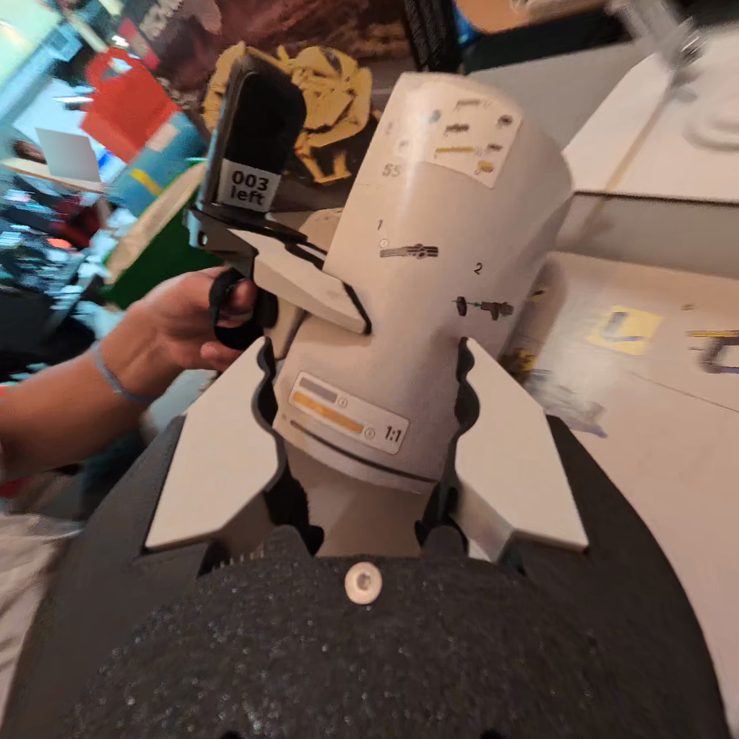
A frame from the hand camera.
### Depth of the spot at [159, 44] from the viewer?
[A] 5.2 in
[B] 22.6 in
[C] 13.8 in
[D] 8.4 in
[C]

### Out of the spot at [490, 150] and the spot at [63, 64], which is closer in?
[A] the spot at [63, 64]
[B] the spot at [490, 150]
[B]

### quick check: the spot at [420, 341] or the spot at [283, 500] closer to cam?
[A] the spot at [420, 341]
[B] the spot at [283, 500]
[B]

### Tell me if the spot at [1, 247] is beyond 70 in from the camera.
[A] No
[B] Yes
[B]

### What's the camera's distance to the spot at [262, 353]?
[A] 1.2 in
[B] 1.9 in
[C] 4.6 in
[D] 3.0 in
[C]

